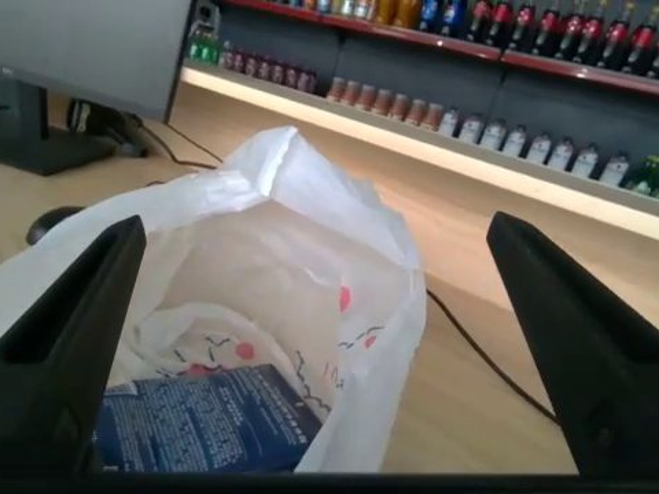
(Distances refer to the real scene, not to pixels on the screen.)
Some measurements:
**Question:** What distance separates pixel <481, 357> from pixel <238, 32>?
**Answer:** approx. 205.0 cm

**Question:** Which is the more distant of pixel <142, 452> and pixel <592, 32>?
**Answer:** pixel <592, 32>

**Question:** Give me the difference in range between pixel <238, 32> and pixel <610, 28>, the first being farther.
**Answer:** approx. 47.9 cm

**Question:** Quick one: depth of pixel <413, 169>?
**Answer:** approx. 56.0 cm

